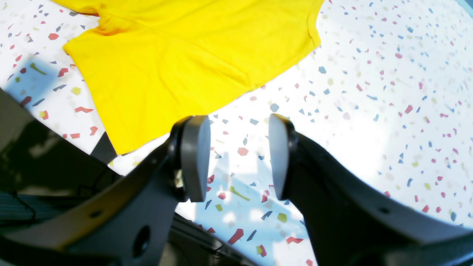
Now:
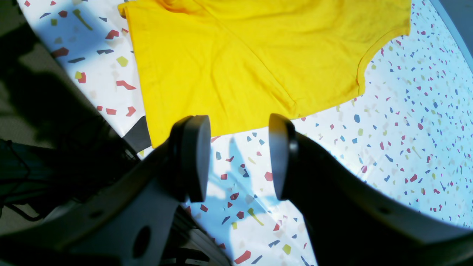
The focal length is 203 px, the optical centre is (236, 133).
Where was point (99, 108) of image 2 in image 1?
[65, 135]
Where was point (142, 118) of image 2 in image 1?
[104, 133]
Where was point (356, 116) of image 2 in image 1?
[320, 68]
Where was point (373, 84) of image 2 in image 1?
[329, 33]
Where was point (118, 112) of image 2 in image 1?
[82, 134]
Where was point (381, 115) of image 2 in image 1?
[348, 59]
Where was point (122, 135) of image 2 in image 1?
[89, 152]
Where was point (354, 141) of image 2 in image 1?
[326, 92]
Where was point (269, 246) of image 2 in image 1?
[262, 219]
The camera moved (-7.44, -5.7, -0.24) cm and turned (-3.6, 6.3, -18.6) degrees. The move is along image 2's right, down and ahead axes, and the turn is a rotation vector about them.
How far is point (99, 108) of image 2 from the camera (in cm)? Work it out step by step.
Match in image 1: (65, 135)
Lens distortion: small
With the camera's turn undone = (65, 135) rotated by (3.6, -6.3, 18.6) degrees = (33, 57)
Disparity in x = 33 - 99 = -66 px
Pixels from centre = 33 - 236 = -203 px
Depth = (focal length * move right - pixels from centre * move ahead) / disparity = (203 * (-7.44) - (-203) * (-0.24)) / (-66) = (-1510.32 - 48.72) / (-66) = -1559.04 / (-66) = 23.6 cm
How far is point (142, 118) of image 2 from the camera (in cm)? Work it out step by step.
Match in image 1: (104, 133)
Lens distortion: small
With the camera's turn undone = (104, 133) rotated by (3.6, -6.3, 18.6) degrees = (79, 70)
Disparity in x = 79 - 142 = -63 px
Pixels from centre = 79 - 236 = -157 px
Depth = (focal length * move right - pixels from centre * move ahead) / disparity = (203 * (-7.44) - (-157) * (-0.24)) / (-63) = (-1510.32 - 37.68) / (-63) = -1548 / (-63) = 24.6 cm
